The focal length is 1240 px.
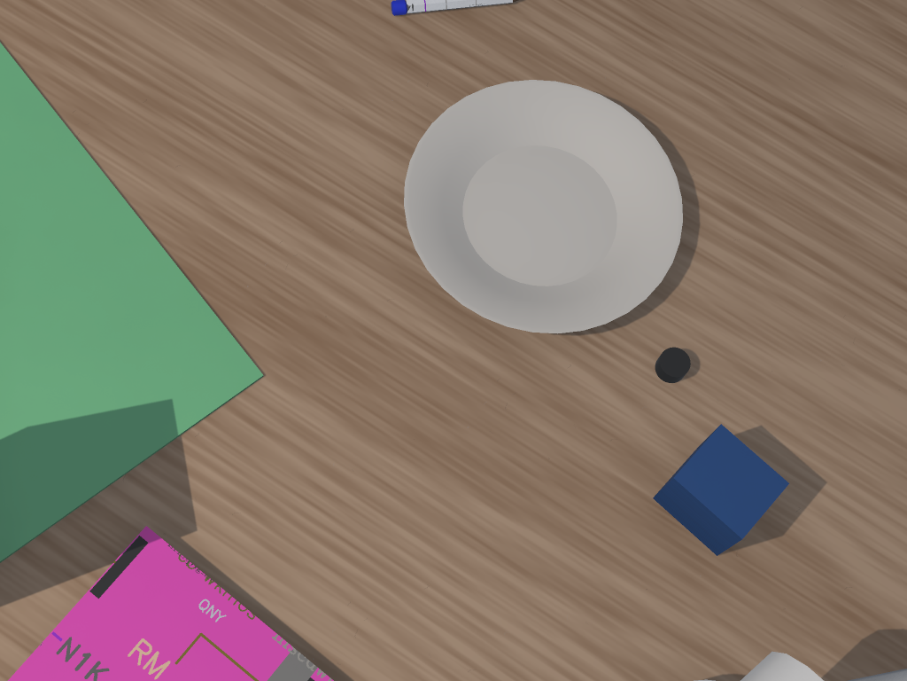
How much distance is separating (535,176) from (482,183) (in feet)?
0.11

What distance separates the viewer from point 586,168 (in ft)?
2.60

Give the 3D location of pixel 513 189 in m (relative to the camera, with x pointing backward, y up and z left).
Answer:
(-0.782, 0.095, -0.038)

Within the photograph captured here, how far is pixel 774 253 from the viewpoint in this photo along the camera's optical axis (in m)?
0.79

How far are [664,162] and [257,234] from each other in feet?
0.85

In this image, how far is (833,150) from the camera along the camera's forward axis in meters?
0.82

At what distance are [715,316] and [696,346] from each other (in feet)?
0.08

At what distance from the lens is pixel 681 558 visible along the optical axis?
713 mm

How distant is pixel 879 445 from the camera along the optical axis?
74.7 centimetres

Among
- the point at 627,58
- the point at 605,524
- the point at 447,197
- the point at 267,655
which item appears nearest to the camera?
the point at 267,655

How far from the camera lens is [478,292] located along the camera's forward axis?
29.27 inches

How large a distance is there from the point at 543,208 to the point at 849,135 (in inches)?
8.56

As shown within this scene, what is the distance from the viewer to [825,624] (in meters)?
0.71

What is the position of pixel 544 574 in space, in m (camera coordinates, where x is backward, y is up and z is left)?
(-0.703, -0.132, -0.052)

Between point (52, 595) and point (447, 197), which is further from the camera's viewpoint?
point (447, 197)

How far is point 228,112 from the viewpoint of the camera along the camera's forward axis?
0.79 m

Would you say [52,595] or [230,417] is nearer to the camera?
[52,595]
